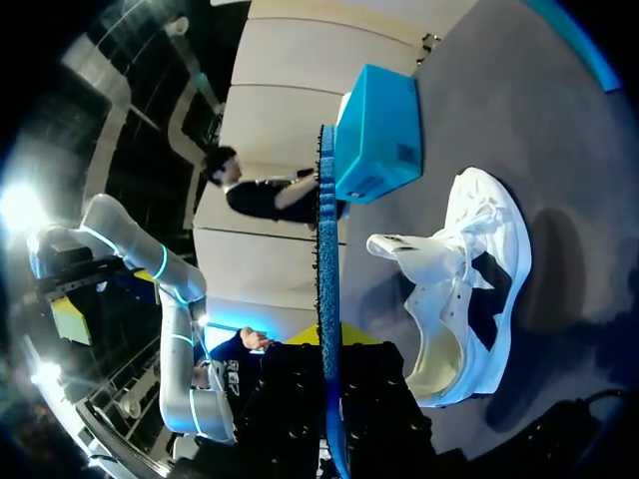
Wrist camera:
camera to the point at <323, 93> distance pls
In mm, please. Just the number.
1607
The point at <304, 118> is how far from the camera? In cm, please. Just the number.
168.6
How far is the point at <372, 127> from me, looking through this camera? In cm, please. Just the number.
37.5
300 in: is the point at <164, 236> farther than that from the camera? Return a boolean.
False
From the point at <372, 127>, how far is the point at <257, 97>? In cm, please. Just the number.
184.1
